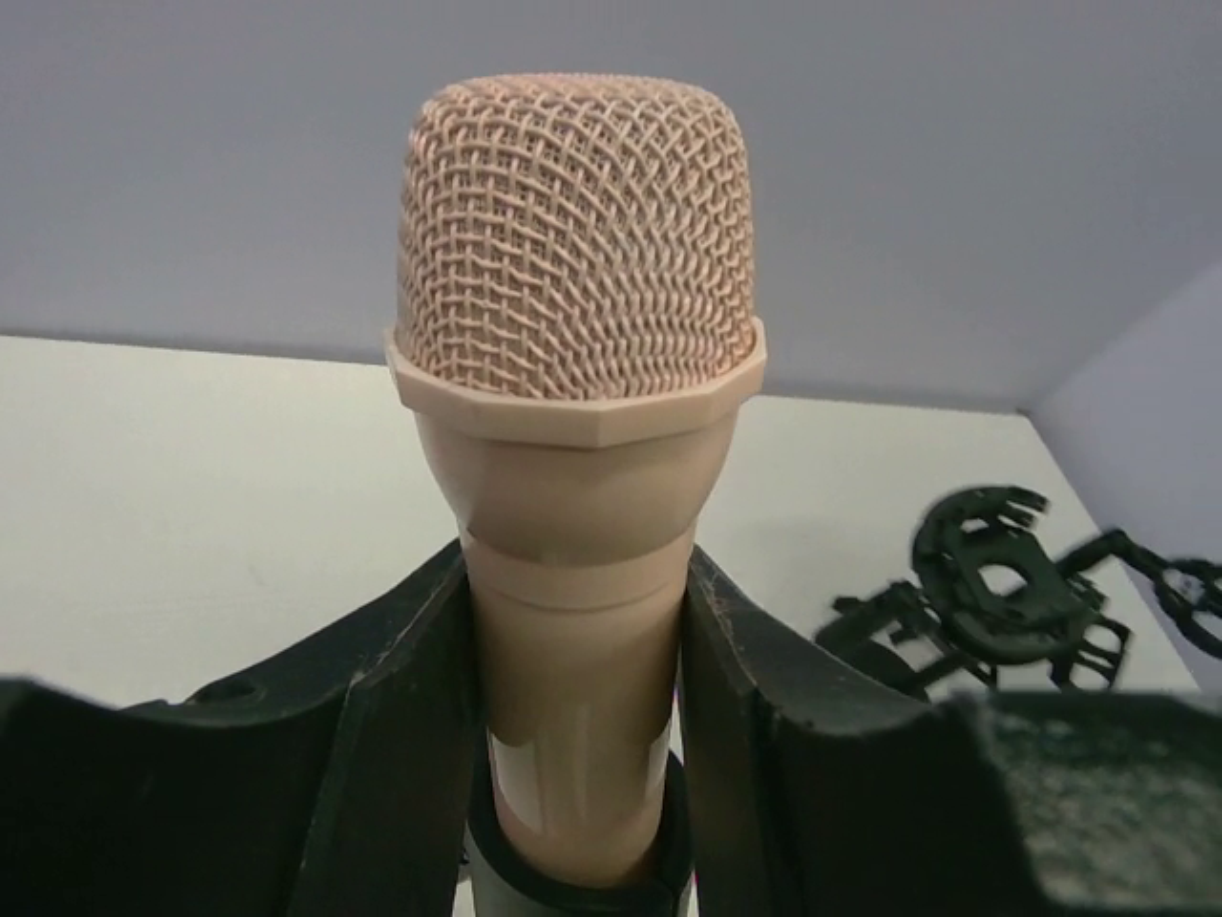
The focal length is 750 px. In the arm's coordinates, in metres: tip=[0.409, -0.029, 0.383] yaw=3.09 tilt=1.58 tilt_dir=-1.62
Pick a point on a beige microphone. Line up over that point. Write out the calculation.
Beige microphone: pixel (575, 344)
Spot straight below the gripper: (358, 892)
Offset right in the image: about -0.024 m (measured in the arm's xy plane; from this camera angle, the point appears right of the landing spot)
Offset up in the image: about -0.019 m (measured in the arm's xy plane; from this camera angle, the point appears above the landing spot)
Image right, in the arm's axes = (cos(yaw), sin(yaw)) = (cos(3.09), sin(3.09)) = (-0.999, 0.052)
Image up, in the arm's axes = (-sin(yaw), cos(yaw)) = (-0.052, -0.999)
Move = offset right * image right + offset up * image up = -0.024 * (-0.999, 0.052) + (-0.019) * (-0.052, -0.999) = (0.025, 0.018) m
Goal = tip + move = (0.409, -0.029) + (0.025, 0.018) = (0.434, -0.011) m
Length of the move = sqrt(0.025^2 + 0.018^2) = 0.031 m
Already lined up (within 0.02 m)? 0.031 >= 0.02, so no
